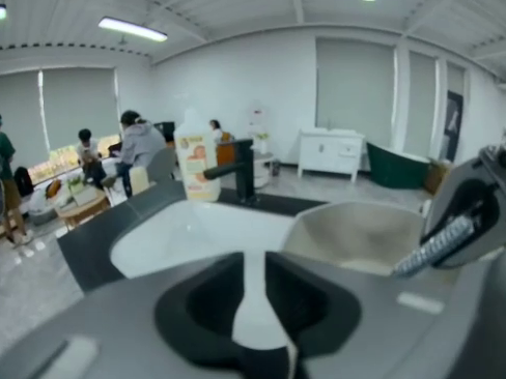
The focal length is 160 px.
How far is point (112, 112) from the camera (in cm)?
261.4
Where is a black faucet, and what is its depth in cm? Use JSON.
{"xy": [243, 167], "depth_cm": 41.5}
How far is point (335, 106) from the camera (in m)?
2.471
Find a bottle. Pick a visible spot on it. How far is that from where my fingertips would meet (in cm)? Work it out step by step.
Where the fingertips would meet: at (262, 246), depth ≈ 11.0 cm
Bottle: at (194, 137), depth ≈ 38.4 cm
Ahead = object depth − fingertip depth = 38.4 − 11.0 = 27.4 cm
Right of the fingertips ≈ -15.7 cm
Down from the fingertips ≈ -15.1 cm
Total distance = √(ahead² + right² + down²) = √(27.4² + (-15.7)² + (-15.1)²) = 35.0 cm
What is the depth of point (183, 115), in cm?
333.4
